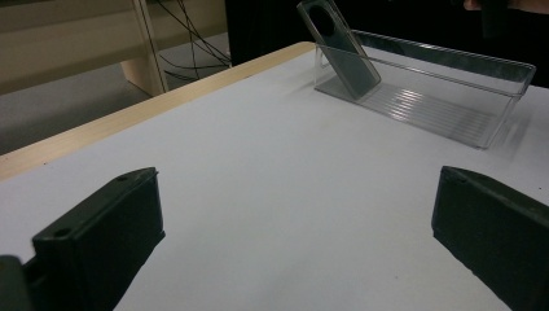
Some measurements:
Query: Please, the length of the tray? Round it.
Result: 25 centimetres.
